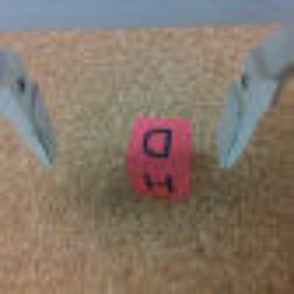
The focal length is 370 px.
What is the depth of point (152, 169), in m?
0.21
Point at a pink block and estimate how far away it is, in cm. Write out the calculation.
Location: (159, 159)
Edge pixels: (155, 193), (162, 119)
Size in the image = sqrt((162 - 155)^2 + (193 - 119)^2) = 74 px
Real size: about 4.4 cm
Depth = focal length * real size / size in the image = 370 * 4.4 / 74 = 22.0 cm
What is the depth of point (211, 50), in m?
0.30
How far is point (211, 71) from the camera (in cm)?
28.7
